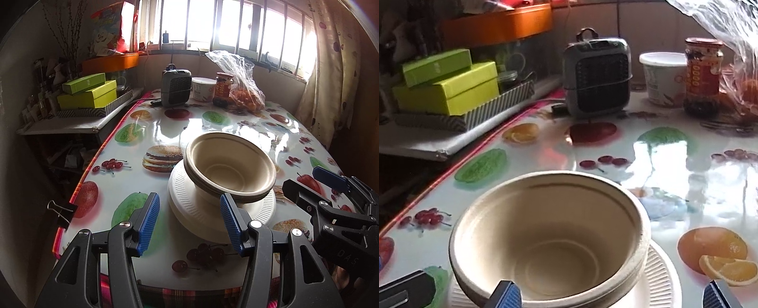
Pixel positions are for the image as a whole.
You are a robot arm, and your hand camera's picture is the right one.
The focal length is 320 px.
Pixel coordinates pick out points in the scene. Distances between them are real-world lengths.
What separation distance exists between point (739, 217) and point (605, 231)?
0.15 m

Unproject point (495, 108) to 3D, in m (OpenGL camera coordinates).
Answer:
(-0.157, 0.100, -0.666)

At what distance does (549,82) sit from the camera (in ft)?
2.78

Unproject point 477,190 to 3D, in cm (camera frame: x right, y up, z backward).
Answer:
(-11.9, -4.4, -40.2)

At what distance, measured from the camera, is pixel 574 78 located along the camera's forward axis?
510 mm

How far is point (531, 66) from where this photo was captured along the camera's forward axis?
2.747 ft

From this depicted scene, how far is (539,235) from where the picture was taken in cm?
24.8

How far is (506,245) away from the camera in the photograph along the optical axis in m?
0.23

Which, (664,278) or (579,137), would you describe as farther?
(579,137)

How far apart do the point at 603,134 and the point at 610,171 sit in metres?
0.11

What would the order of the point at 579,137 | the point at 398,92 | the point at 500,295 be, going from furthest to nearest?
the point at 398,92
the point at 579,137
the point at 500,295

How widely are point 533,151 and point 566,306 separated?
0.34 m

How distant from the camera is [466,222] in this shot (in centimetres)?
21.1

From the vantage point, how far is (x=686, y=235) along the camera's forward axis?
27.3 centimetres

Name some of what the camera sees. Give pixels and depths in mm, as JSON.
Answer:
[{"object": "small grey heater", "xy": [598, 78], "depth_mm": 518}]

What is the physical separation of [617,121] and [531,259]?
345mm

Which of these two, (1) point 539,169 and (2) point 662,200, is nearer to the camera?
(2) point 662,200

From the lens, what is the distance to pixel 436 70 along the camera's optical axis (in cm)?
61.0
